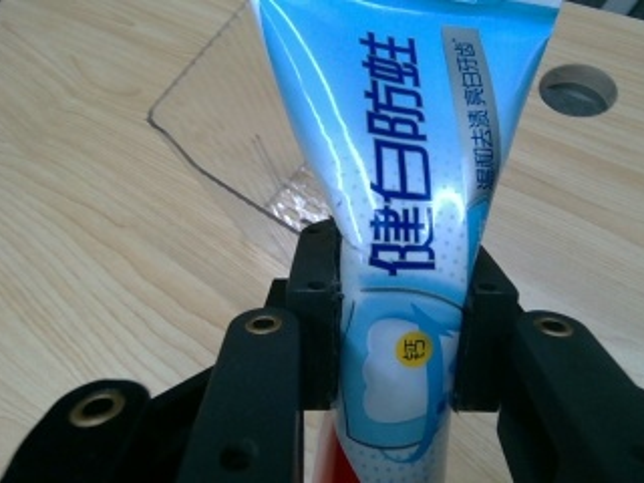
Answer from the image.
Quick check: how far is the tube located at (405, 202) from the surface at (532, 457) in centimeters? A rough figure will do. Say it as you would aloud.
Four centimetres
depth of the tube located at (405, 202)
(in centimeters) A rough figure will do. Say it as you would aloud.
Eight centimetres
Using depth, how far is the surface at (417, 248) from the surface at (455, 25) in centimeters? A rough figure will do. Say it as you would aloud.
Four centimetres
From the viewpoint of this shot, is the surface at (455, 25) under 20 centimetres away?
Yes
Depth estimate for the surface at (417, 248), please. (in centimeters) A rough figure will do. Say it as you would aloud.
Eight centimetres
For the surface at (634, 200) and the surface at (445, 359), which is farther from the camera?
The surface at (634, 200)
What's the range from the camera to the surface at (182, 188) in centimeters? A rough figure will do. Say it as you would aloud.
Thirty-one centimetres
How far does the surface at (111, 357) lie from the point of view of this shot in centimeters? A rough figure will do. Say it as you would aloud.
Twenty-six centimetres
